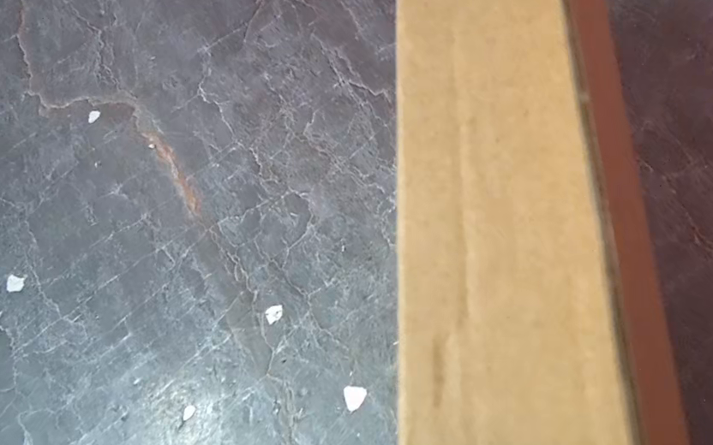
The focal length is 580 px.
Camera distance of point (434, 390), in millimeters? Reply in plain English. Seen from the camera, point (434, 390) lies at a depth of 83mm.
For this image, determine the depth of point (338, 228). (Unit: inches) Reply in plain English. The camera is separated from point (338, 228) by 10.5in.
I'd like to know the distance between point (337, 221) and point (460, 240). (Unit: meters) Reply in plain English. As the crow flies, point (337, 221) to point (460, 240) is 0.180m.
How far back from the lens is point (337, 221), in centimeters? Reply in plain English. The estimated depth of point (337, 221) from the camera is 26.9cm.
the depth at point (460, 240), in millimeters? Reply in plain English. Seen from the camera, point (460, 240) lies at a depth of 90mm.
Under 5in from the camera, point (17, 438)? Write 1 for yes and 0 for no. 0
